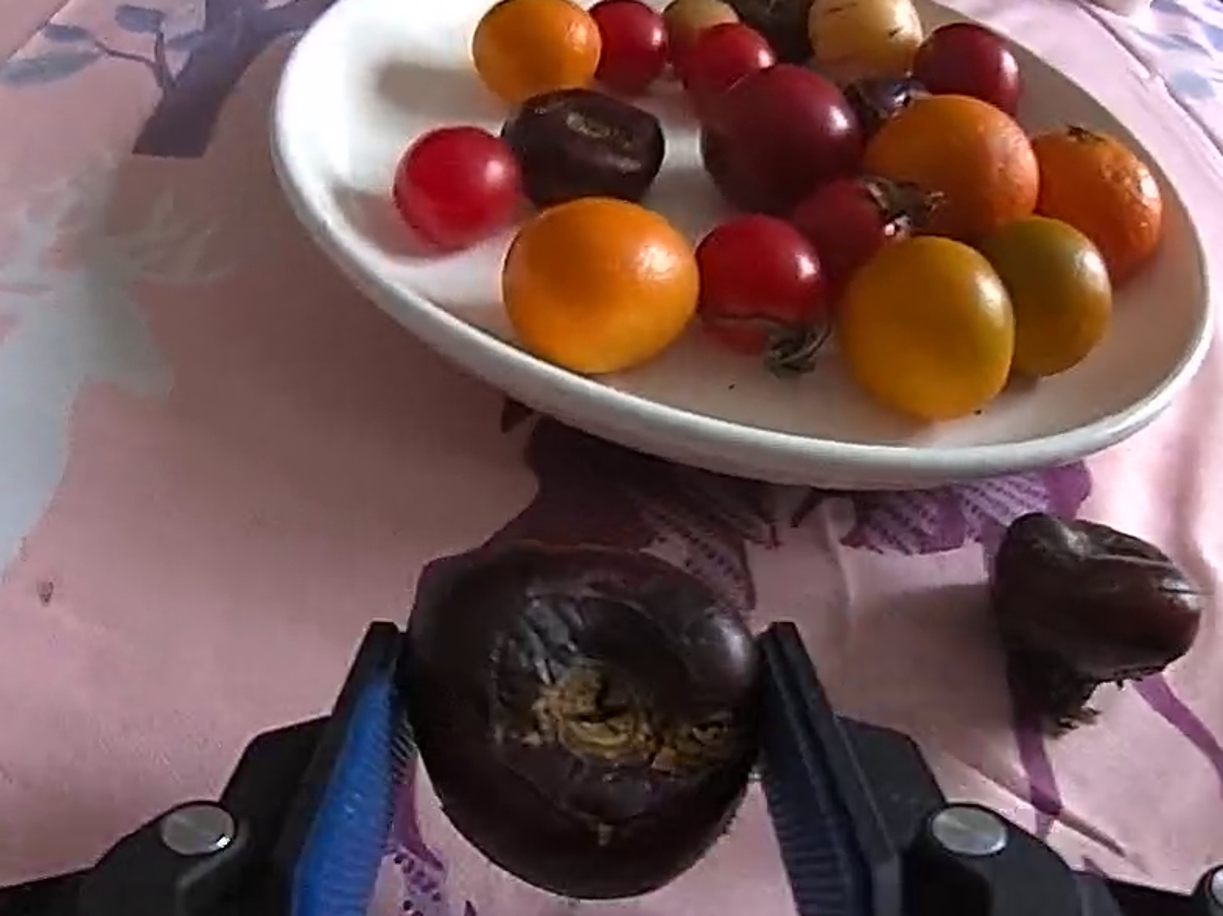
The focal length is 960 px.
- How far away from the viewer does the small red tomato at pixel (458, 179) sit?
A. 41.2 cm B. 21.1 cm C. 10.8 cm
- B
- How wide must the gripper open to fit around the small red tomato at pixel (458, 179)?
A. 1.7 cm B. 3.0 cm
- B
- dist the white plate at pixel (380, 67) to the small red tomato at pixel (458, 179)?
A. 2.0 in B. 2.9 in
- B
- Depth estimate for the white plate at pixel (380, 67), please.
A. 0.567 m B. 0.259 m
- B
